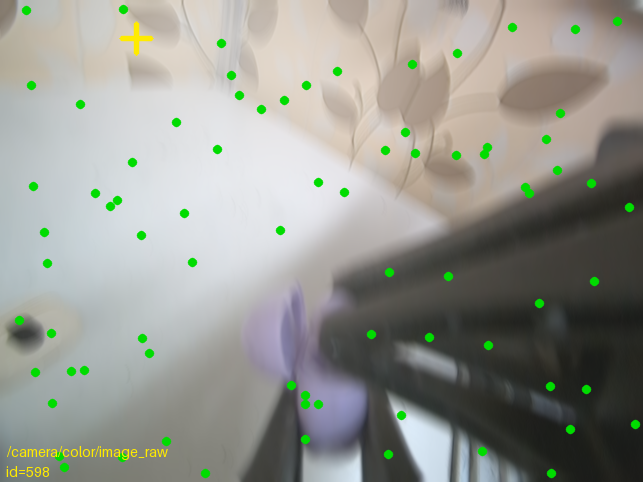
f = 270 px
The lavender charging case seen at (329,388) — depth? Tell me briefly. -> Maybe 6.8 cm.
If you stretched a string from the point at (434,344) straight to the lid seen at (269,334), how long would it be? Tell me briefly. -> The distance is about 4.2 cm.
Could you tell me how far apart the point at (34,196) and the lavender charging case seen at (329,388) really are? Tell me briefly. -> I get 37.3 cm.
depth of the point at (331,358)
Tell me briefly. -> The depth is 6.9 cm.
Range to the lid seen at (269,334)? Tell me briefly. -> Looks like 7.4 cm.
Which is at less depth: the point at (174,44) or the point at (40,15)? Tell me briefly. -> That's the point at (40,15).
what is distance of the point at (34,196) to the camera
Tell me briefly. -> Maybe 28.6 cm.
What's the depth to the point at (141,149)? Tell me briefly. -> About 39.8 cm from the camera.
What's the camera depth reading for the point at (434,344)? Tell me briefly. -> It's about 5.4 cm away.
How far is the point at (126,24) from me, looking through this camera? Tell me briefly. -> It's roughly 50.8 cm from the lens.
